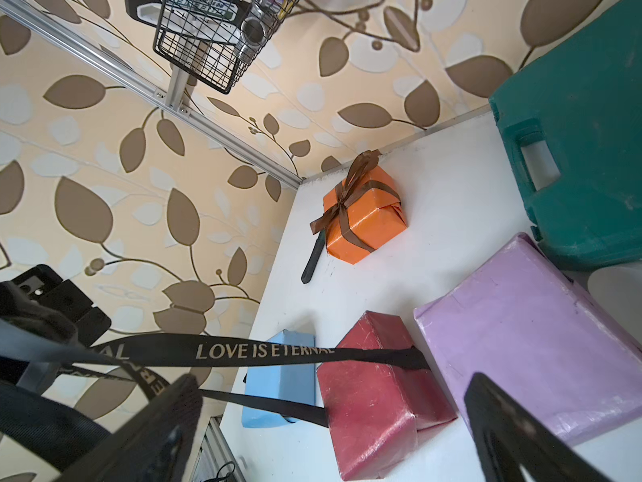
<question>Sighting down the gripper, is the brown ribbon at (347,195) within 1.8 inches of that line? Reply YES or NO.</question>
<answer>NO.</answer>
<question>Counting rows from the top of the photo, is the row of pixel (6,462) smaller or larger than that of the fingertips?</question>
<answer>The row number is larger for pixel (6,462).</answer>
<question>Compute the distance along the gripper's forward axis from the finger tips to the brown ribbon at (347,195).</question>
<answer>The brown ribbon at (347,195): 16.7 inches.</answer>
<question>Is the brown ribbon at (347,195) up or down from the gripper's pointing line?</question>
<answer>It's down in the gripper's frame.</answer>
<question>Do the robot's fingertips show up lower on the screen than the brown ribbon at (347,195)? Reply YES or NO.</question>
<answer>YES.</answer>
